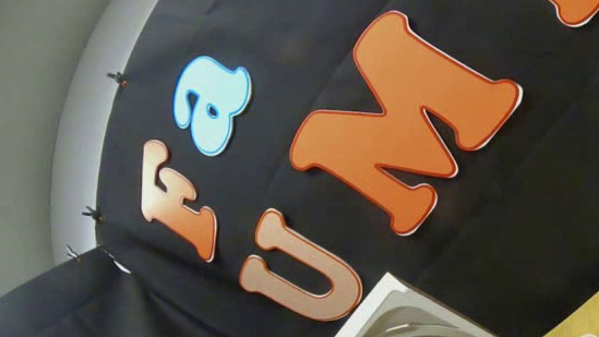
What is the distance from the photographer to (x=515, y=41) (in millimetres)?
466

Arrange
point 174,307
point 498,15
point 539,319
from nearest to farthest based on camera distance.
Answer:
point 498,15, point 539,319, point 174,307

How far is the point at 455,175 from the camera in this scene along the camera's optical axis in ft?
1.86

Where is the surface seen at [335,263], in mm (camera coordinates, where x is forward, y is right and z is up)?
(731, 73, -231)

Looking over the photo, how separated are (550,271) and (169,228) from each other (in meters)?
0.98

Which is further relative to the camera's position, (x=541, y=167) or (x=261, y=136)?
(x=261, y=136)

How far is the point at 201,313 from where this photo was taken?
0.99m

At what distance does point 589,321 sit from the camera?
1.370 feet

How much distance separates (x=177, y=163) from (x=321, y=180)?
422mm

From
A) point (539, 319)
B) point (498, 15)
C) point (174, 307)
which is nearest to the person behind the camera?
point (498, 15)

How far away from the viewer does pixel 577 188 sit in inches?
18.24

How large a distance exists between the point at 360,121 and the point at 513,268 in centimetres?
43.5

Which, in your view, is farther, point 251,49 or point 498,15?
point 251,49

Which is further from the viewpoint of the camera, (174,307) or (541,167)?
(174,307)

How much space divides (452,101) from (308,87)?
26.9 cm

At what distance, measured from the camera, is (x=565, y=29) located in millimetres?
418

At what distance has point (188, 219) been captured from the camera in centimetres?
92.5

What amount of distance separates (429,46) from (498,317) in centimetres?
63.9

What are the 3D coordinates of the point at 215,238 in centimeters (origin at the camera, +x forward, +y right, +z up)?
(89.1, -22.8, -19.4)

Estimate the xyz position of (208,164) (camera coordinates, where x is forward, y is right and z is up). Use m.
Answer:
(0.832, -0.222, 0.018)

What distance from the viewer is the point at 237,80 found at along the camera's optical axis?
2.421ft

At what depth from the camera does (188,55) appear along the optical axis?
0.80m

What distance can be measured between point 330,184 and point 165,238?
1.980ft
